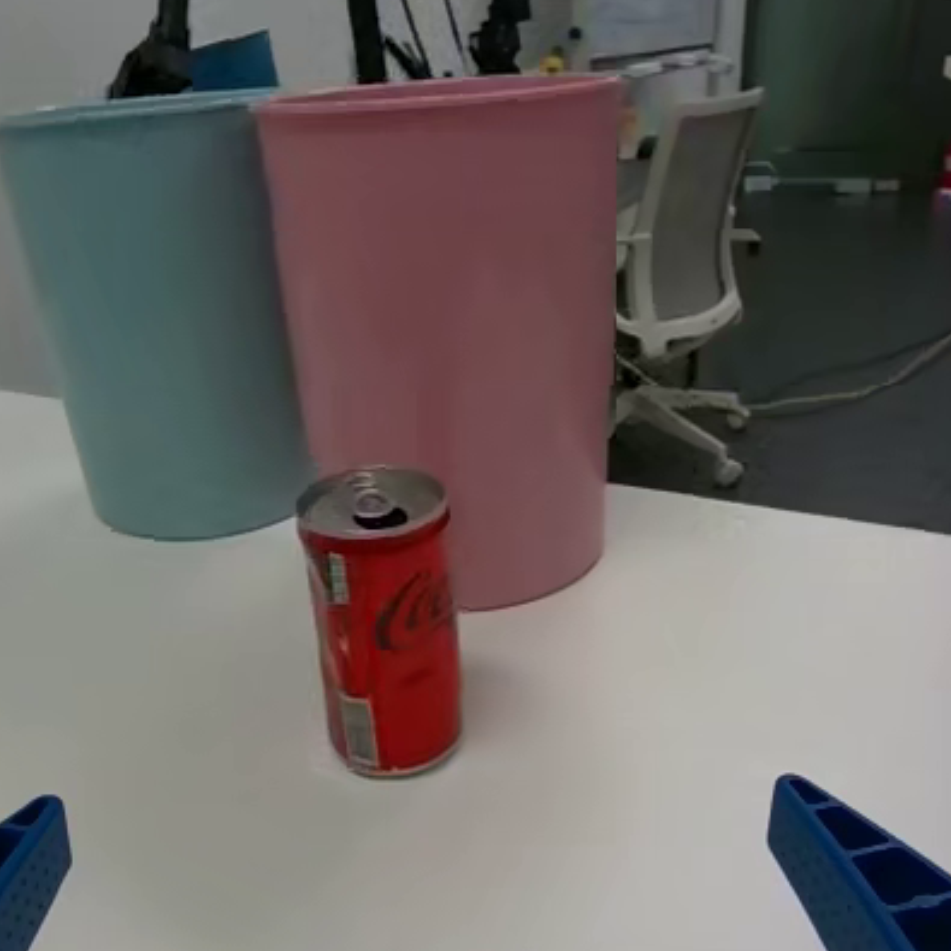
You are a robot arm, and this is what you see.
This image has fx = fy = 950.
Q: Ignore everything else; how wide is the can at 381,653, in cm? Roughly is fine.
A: 5
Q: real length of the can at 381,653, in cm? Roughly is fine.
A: 11
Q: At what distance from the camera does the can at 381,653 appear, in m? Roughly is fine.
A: 0.32
